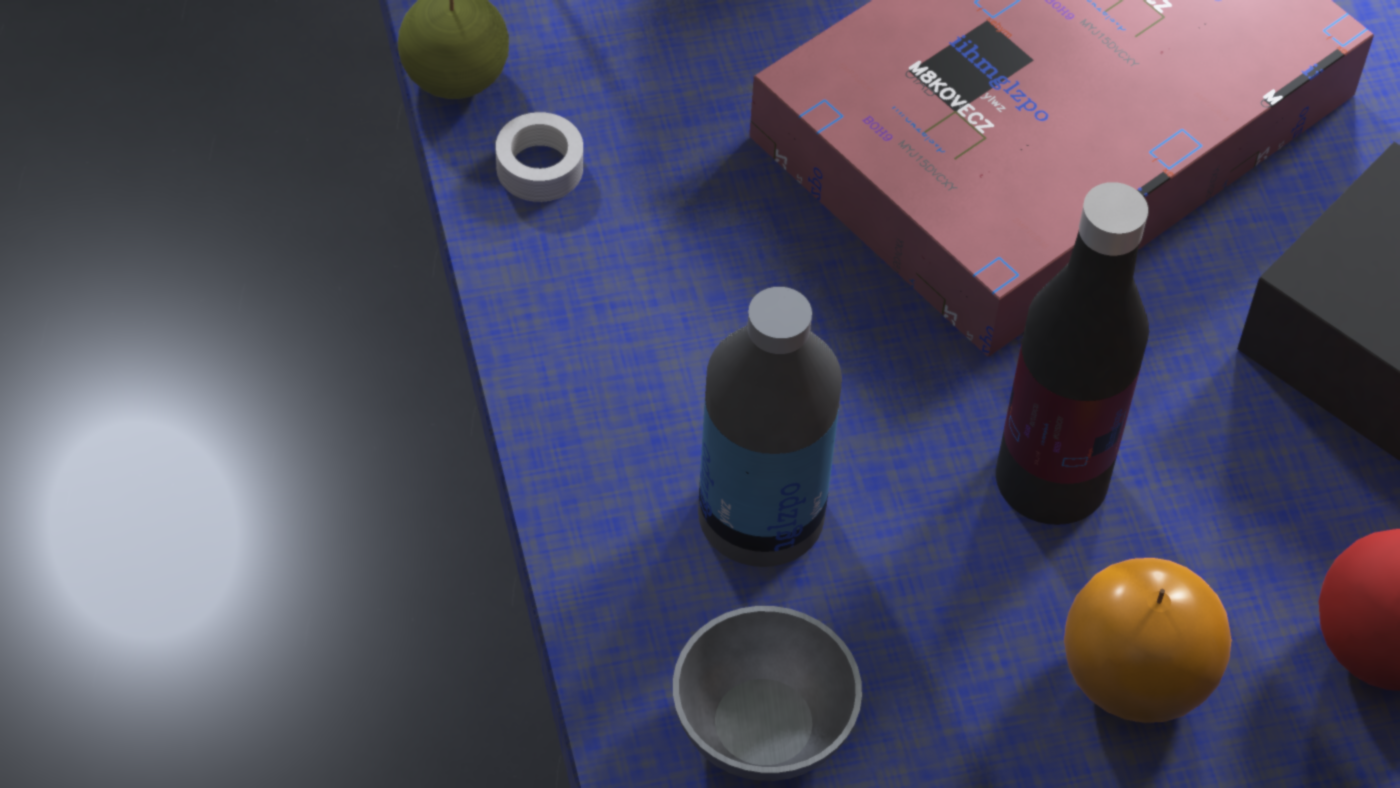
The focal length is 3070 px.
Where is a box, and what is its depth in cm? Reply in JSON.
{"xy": [1038, 123], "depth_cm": 168.1}
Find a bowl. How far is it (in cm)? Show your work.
Position in the image: (766, 692)
Edge pixels: (673, 693), (861, 693)
Apparent span = 861 - 673 = 188 px
Actual span ≈ 9.2 cm
Depth = focal length · actual span / apparent span = 3070 · 9.2 / 188 = 150.2 cm
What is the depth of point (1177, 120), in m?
1.69
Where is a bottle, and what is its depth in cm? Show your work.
Position in the image: (1078, 368)
Edge pixels: (1022, 340), (1140, 365)
Apparent span = √((1140 - 1022)² + (365 - 340)²) = 121 px
Actual span ≈ 5.9 cm
Depth = focal length · actual span / apparent span = 3070 · 5.9 / 121 = 149.7 cm
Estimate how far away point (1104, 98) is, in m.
1.69
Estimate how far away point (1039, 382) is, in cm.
150.9
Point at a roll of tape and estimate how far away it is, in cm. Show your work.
Position in the image: (536, 135)
Edge pixels: (496, 157), (582, 157)
Apparent span = 582 - 496 = 86 px
Actual span ≈ 4.8 cm
Depth = focal length · actual span / apparent span = 3070 · 4.8 / 86 = 171.3 cm
